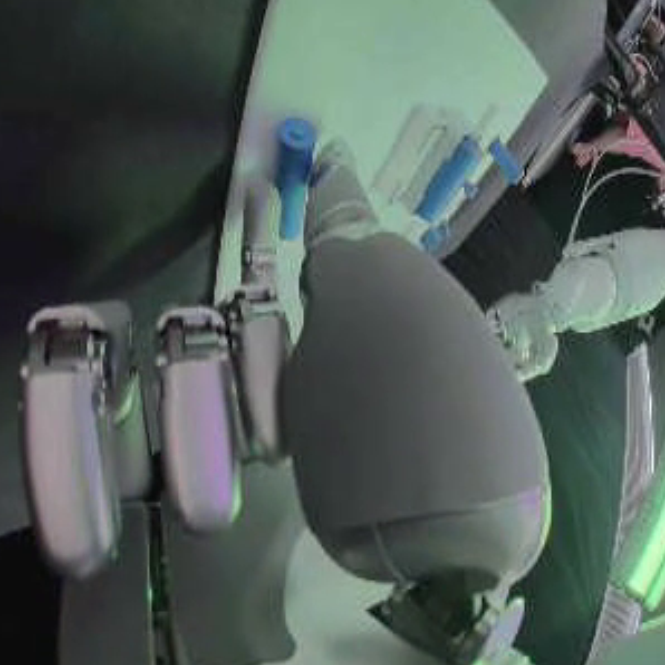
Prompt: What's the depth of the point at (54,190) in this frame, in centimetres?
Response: about 6.0 centimetres

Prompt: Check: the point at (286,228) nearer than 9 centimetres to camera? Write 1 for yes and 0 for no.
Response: 0

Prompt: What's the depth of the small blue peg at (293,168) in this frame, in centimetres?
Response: about 10.2 centimetres

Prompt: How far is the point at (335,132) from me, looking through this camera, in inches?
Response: about 4.9 inches

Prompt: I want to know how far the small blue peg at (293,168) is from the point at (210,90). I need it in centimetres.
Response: about 3.8 centimetres

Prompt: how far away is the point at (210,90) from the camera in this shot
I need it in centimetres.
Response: about 7.4 centimetres

